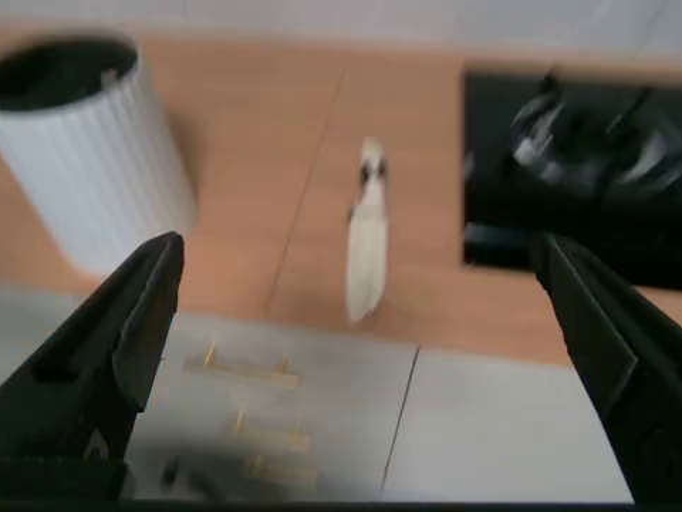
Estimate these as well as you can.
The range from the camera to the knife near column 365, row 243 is 50.0 cm.
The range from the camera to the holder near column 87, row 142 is 36.3 cm.
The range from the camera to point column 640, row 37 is 75.2 cm.
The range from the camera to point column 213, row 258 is 50.6 cm.
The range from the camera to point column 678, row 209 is 55.0 cm.
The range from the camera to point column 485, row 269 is 49.2 cm.
